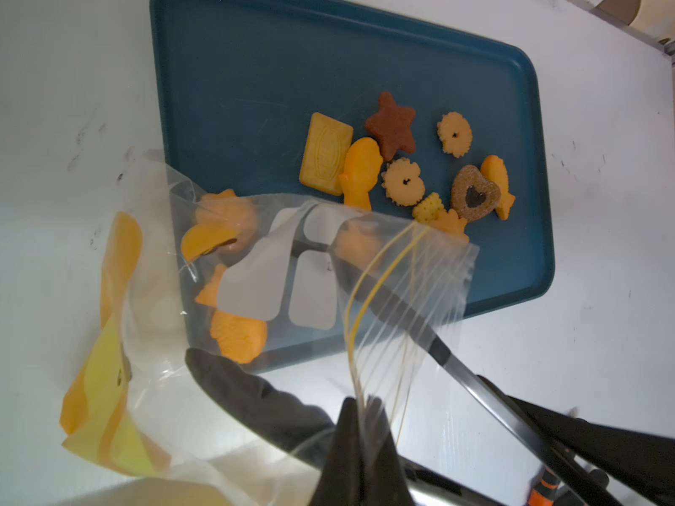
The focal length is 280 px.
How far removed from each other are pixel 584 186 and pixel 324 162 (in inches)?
14.29

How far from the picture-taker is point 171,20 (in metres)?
0.204

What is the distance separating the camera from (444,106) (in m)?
0.273

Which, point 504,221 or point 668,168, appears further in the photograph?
point 668,168

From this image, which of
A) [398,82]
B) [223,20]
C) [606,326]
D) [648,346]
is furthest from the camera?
[648,346]

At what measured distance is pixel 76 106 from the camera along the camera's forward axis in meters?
0.190

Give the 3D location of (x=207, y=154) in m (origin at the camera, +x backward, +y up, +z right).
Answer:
(-0.208, 0.065, -0.090)

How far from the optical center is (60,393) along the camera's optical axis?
0.606 ft

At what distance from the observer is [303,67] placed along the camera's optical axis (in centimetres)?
23.1

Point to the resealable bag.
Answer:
(261,280)

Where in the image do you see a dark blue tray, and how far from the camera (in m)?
(266, 87), 0.221 m

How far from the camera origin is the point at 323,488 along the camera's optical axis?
6.3cm

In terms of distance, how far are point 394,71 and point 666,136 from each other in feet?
1.737

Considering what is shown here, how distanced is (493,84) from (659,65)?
0.403m

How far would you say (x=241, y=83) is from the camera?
0.710ft

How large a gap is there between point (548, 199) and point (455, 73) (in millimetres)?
173

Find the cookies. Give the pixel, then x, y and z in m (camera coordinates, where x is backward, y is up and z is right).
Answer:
[401,175], at (-0.247, 0.065, 0.058)

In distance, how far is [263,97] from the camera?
221 millimetres

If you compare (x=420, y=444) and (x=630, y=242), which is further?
(x=630, y=242)

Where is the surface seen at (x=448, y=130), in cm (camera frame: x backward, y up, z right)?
(-26.2, 11.0, 10.8)
